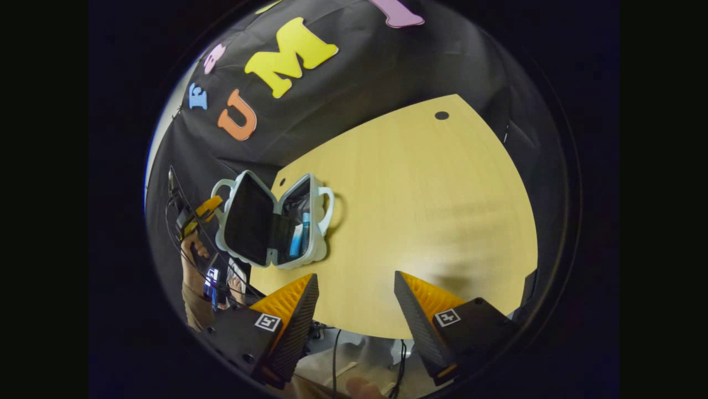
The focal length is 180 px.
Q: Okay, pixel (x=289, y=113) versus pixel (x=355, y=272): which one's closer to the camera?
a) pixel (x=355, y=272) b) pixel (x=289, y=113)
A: a)
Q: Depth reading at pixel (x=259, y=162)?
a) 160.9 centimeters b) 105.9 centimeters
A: b)
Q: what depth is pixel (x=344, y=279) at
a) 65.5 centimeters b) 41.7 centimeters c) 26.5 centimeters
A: b)
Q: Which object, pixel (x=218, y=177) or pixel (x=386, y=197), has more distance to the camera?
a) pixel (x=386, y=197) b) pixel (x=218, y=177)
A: b)
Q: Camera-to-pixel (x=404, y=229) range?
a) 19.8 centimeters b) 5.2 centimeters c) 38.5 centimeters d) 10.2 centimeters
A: c)
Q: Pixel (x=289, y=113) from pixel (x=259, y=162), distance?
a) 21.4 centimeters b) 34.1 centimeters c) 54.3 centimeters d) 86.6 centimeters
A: c)
